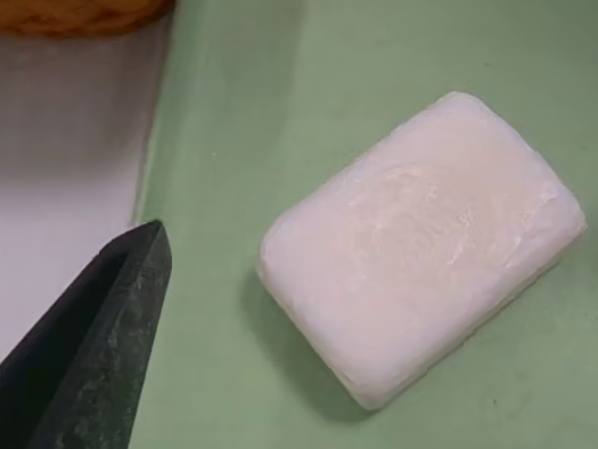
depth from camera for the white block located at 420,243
~20.6 cm.
